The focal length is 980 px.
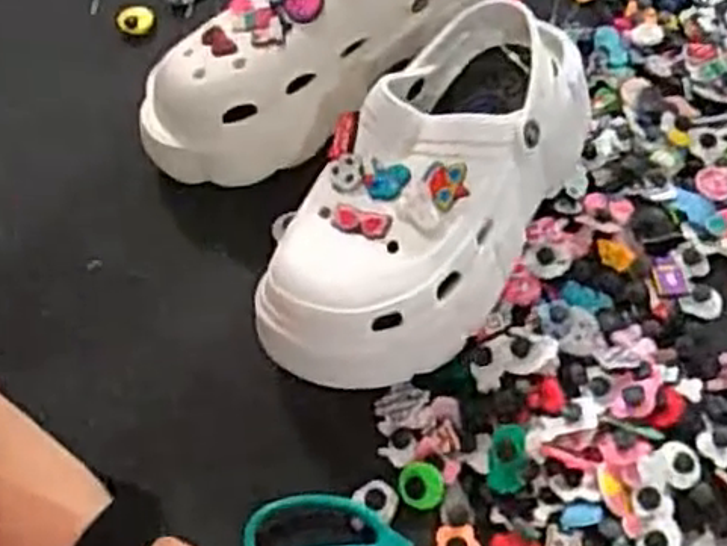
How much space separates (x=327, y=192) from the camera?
0.533 metres

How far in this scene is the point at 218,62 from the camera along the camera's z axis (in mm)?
601

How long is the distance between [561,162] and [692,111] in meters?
0.123

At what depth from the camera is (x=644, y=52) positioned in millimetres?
673

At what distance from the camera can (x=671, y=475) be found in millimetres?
507

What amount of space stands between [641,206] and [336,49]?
21.6 centimetres

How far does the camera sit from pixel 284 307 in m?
0.517

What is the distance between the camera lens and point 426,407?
54.4 centimetres

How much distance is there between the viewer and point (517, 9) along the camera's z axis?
57.6 centimetres

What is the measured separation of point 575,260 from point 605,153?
0.085m

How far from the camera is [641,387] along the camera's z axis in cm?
53.0

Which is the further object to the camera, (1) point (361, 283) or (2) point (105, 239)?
(2) point (105, 239)

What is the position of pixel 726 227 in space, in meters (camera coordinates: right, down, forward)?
(0.228, -0.028, 0.599)

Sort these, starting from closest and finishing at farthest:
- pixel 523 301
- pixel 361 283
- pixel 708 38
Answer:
1. pixel 361 283
2. pixel 523 301
3. pixel 708 38

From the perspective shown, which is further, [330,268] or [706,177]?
[706,177]

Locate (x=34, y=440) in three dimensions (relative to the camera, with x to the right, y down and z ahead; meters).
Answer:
(-0.114, 0.058, 0.353)

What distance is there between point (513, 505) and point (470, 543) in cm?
2.9

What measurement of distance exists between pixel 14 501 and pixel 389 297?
214mm

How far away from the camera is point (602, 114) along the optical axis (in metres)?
0.644

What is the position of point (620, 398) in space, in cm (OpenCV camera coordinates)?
(14.0, 6.8, 53.0)

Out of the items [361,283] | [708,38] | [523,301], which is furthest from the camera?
[708,38]

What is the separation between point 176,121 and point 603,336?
0.288 meters

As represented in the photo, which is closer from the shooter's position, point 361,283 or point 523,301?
point 361,283
